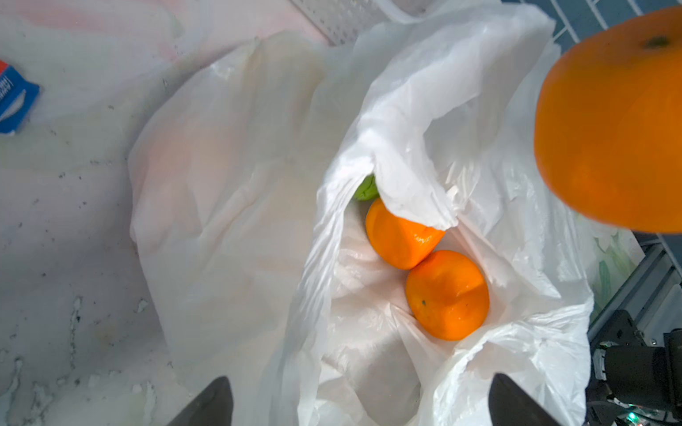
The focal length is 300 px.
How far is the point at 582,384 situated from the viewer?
7.64 inches

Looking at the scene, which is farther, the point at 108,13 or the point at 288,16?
the point at 288,16

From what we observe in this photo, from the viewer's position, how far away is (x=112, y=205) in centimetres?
23.8

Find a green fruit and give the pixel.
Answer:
[367,189]

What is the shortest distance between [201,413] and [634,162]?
14.2 centimetres

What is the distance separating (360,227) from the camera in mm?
295

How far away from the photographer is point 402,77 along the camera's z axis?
116mm

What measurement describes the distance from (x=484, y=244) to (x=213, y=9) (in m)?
0.346

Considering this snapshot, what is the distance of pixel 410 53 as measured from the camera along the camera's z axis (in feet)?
0.402

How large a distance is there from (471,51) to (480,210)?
136 mm

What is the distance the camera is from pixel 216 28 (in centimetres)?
31.4

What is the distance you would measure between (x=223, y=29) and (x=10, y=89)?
6.76 inches

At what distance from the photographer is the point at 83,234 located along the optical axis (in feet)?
0.747

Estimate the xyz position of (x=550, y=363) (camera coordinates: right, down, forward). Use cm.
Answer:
(13.5, 9.1, 18.1)

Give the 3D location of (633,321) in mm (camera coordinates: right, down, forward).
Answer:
(441, 152, 416)

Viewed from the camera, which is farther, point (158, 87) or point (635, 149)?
point (158, 87)

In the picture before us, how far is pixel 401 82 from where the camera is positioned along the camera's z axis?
0.115 metres

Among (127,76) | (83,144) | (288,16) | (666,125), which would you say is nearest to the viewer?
(666,125)
